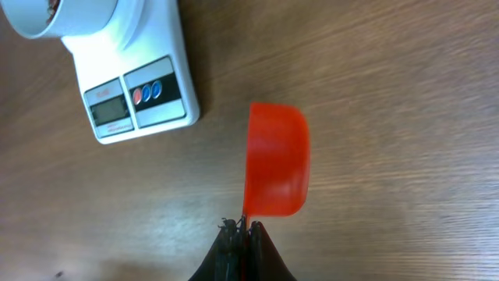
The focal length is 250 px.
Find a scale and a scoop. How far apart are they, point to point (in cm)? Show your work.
Scale: pixel (130, 58), depth ≈ 24.1 cm
Scoop: pixel (277, 151), depth ≈ 10.7 cm
Gap across the image ≈ 15.0 cm
Depth gap = 24.1 - 10.7 = 13.4 cm
Total distance = √(gap across the image² + depth gap²) = √(15.0² + 13.4²) = 20.1 cm
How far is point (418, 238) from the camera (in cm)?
16.4
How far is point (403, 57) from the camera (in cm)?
15.6
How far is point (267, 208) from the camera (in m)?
0.109
